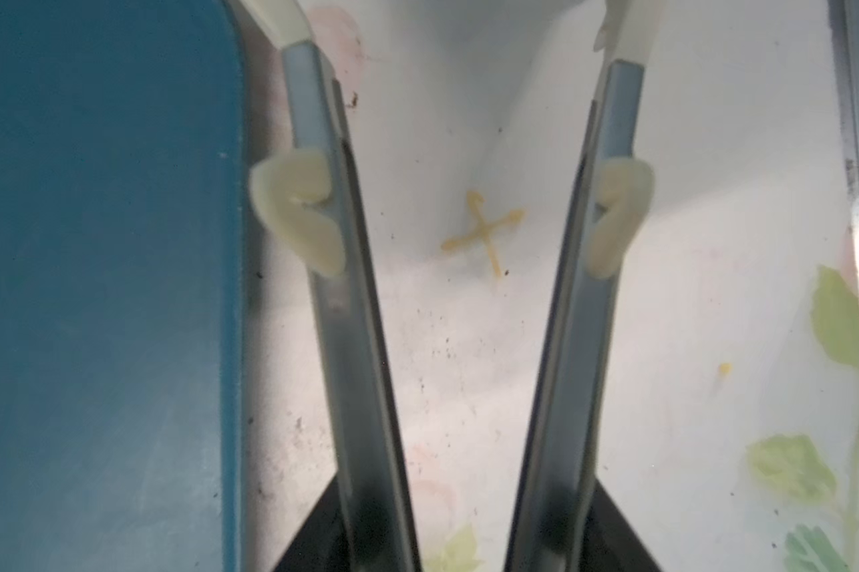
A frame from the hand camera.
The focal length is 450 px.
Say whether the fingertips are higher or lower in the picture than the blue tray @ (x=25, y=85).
Lower.

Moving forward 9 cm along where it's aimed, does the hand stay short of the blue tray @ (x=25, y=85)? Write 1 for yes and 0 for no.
0

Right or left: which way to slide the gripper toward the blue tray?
Left.

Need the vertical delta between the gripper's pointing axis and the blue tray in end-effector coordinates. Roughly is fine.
Up: 7 cm.

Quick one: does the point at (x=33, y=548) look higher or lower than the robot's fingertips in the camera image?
Lower.

